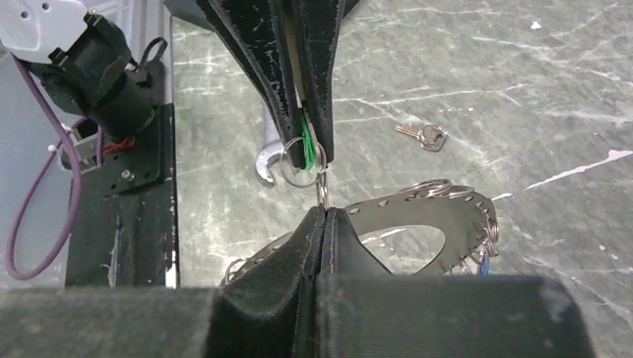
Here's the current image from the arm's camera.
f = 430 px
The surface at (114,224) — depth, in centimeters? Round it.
About 46 cm
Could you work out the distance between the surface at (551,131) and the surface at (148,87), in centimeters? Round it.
About 48 cm
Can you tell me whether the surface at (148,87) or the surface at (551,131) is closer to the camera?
The surface at (551,131)
